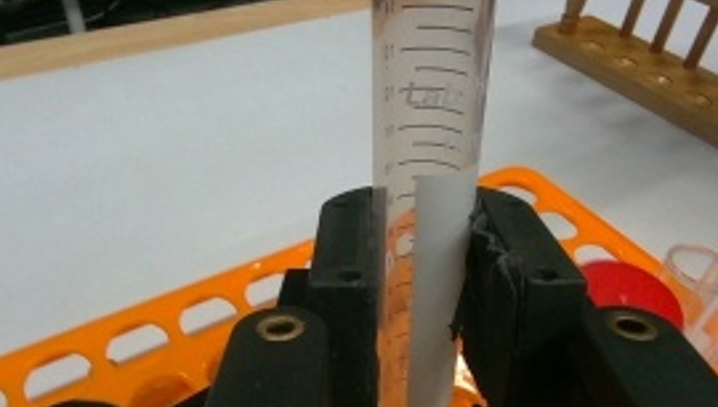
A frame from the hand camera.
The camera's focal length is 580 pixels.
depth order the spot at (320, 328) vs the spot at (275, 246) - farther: the spot at (275, 246)
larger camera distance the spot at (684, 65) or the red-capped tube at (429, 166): the spot at (684, 65)
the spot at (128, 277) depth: 10.2 inches
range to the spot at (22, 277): 10.1 inches
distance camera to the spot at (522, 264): 3.0 inches
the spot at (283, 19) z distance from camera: 20.9 inches
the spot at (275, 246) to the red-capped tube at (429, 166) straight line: 8.1 inches
